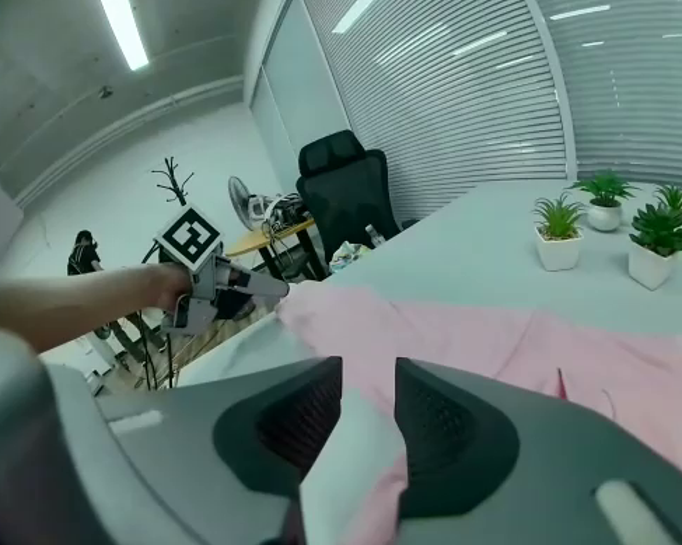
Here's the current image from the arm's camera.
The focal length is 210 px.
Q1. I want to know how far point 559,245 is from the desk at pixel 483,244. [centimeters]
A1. Around 14.4 cm.

